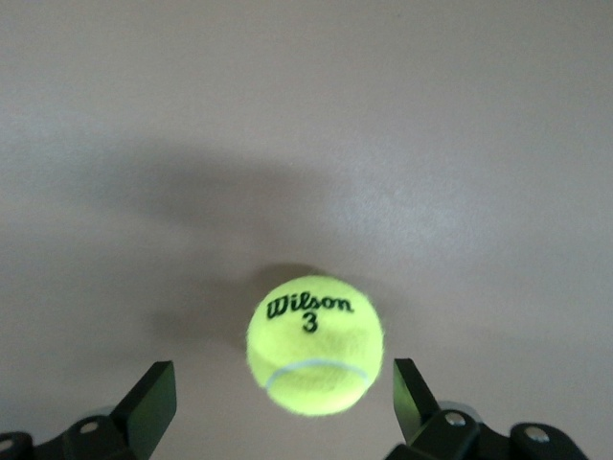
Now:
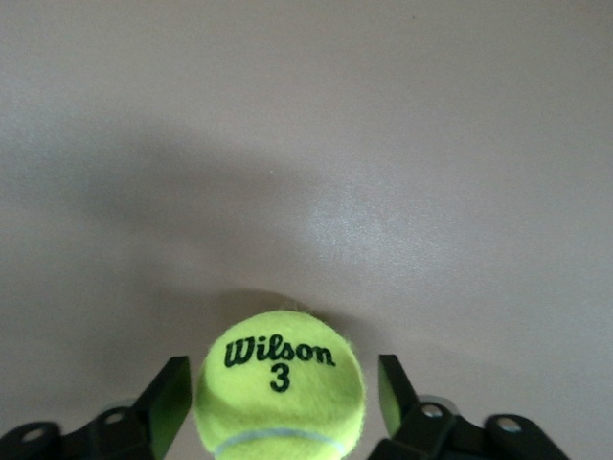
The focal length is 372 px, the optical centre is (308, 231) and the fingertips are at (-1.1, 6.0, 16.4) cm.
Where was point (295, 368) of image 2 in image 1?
[321, 314]
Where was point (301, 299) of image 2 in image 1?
[326, 267]
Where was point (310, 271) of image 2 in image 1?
[332, 244]
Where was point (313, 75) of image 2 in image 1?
[317, 78]
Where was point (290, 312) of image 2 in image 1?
[316, 276]
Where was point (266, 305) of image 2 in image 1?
[298, 273]
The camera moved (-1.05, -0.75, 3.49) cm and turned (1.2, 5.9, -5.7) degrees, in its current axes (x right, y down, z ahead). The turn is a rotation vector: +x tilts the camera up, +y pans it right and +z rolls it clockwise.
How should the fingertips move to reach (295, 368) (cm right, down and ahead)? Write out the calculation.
In image 1: (321, 314)
Lens distortion: small
With the camera's turn undone = (321, 314) rotated by (-1.2, -5.9, 5.7) degrees = (274, 321)
Disparity in y = 321 - 368 = -47 px
Pixels from centre = 321 - 231 = 90 px
Depth = (focal length * move down - pixels from centre * move ahead) / disparity = (372 * (-0.75) - 90 * 3.49) / (-47) = (-279 - 314.1) / (-47) = -593.1 / (-47) = 12.6 cm
Right of the camera = (x - centre x) * depth / focal length = (295 - 308) * 12.6 / 372 = -0.4 cm
Down from the camera = (y - centre y) * depth / focal length = (368 - 231) * 12.6 / 372 = 4.6 cm
From the fingertips = (right, down, depth) - fingertips = (-0.4, 4.6, 12.6) - (-1.1, 6.0, 16.4) = (0.7, -1.4, -3.8) cm
Between the fingers? maybe
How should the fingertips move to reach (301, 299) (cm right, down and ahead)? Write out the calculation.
In image 1: (326, 267)
Lens distortion: small
With the camera's turn undone = (326, 267) rotated by (-1.2, -5.9, 5.7) degrees = (284, 275)
Disparity in y = 275 - 299 = -24 px
Pixels from centre = 275 - 231 = 44 px
Depth = (focal length * move down - pixels from centre * move ahead) / disparity = (372 * (-0.75) - 44 * 3.49) / (-24) = (-279 - 153.56) / (-24) = -432.56 / (-24) = 18.0 cm
Right of the camera = (x - centre x) * depth / focal length = (301 - 308) * 18.0 / 372 = -0.3 cm
Down from the camera = (y - centre y) * depth / focal length = (299 - 231) * 18.0 / 372 = 3.3 cm
From the fingertips = (right, down, depth) - fingertips = (-0.3, 3.3, 18.0) - (-1.1, 6.0, 16.4) = (0.8, -2.7, 1.6) cm
Between the fingers? no
